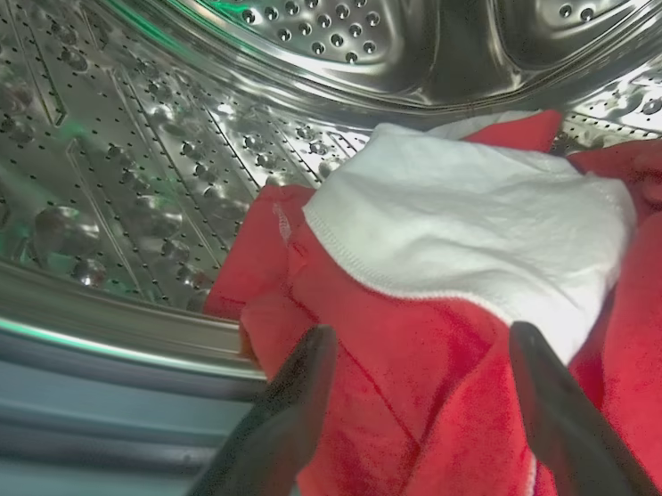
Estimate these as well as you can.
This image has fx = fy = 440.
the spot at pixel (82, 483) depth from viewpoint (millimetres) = 126
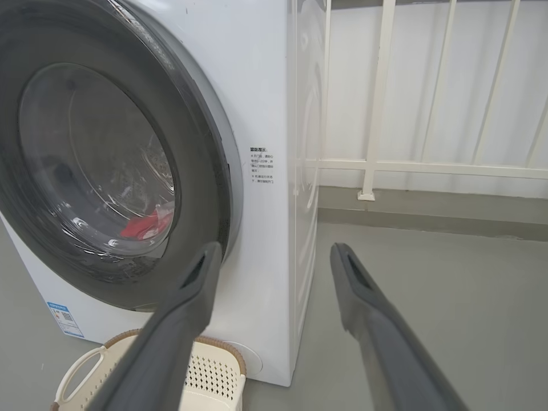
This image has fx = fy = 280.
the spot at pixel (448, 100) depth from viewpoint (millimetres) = 1194
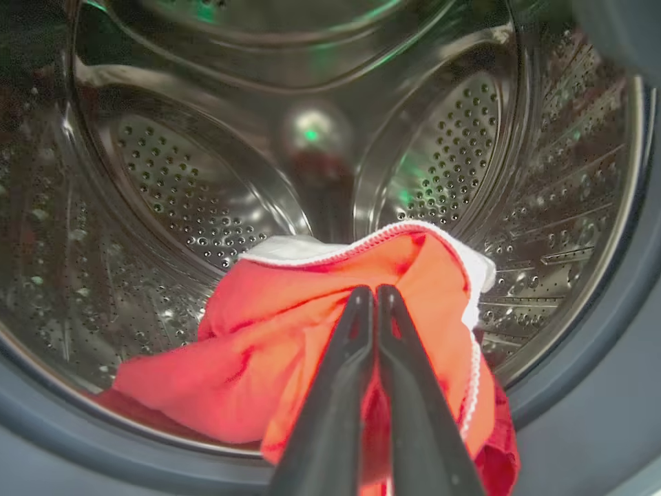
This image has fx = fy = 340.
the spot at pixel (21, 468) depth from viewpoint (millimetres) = 156
